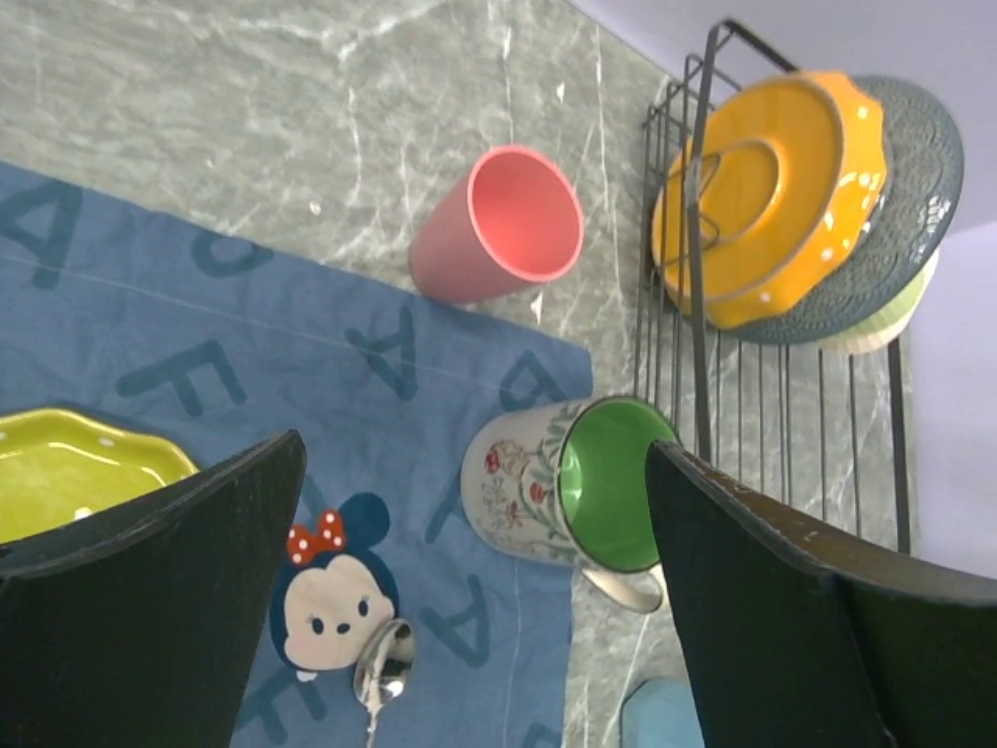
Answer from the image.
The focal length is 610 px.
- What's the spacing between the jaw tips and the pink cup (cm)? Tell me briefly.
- Distance from the fingertips to the pink cup: 27.3 centimetres.
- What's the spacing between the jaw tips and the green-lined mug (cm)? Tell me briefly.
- Distance from the fingertips to the green-lined mug: 17.9 centimetres.
